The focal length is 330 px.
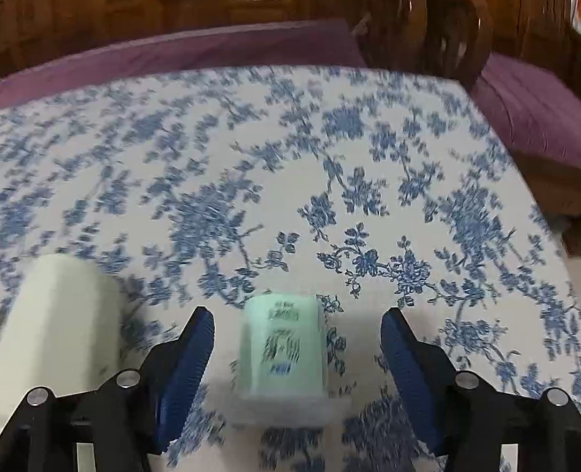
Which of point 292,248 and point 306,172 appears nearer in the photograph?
point 292,248

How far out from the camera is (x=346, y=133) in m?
0.334

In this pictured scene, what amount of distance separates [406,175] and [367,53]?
0.602m

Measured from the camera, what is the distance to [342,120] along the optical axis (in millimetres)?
349

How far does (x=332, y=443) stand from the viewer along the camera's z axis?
16.2 centimetres

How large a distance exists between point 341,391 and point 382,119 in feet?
0.964

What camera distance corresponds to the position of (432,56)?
0.580 meters

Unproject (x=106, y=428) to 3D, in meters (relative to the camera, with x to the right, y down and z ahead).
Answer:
(-0.042, 0.043, 0.057)

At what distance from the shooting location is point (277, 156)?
31.0cm

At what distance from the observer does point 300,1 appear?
0.836 m

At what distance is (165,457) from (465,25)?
28.05 inches

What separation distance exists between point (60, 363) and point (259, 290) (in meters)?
0.138

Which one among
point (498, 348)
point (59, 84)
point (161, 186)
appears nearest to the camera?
point (498, 348)

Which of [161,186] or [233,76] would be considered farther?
[233,76]

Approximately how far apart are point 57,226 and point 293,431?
0.891 ft

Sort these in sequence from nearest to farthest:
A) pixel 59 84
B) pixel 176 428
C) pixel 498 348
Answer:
pixel 176 428 → pixel 498 348 → pixel 59 84

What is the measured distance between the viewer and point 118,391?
0.069 m

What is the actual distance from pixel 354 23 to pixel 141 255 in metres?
0.960

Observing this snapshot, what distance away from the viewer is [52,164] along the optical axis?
1.044 ft

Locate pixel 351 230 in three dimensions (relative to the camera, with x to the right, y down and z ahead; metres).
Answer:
(0.047, -0.005, 0.255)

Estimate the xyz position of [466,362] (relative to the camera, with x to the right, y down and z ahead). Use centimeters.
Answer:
(11.7, 8.5, 18.7)

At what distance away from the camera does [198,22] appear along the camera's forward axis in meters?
0.882

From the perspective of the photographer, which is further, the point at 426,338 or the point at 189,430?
the point at 426,338
